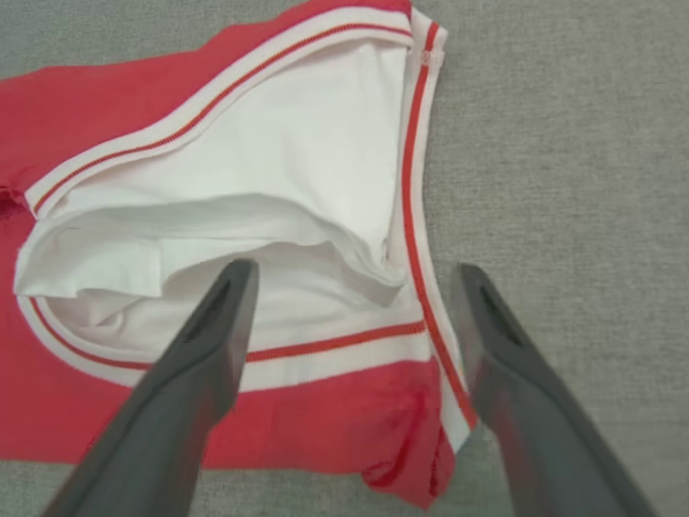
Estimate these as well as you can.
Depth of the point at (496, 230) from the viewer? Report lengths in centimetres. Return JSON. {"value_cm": 17.3}
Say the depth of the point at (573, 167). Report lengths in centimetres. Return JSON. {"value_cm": 17.5}
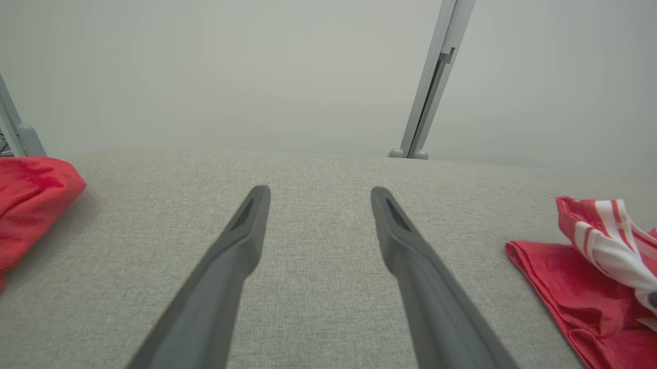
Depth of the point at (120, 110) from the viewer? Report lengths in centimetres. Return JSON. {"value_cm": 62.1}
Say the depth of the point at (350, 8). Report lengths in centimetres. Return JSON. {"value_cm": 52.8}
